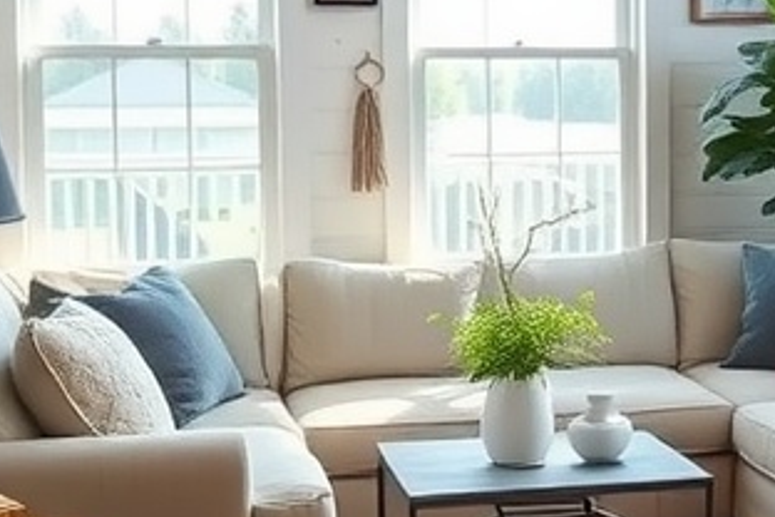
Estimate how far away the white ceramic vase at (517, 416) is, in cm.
441.8
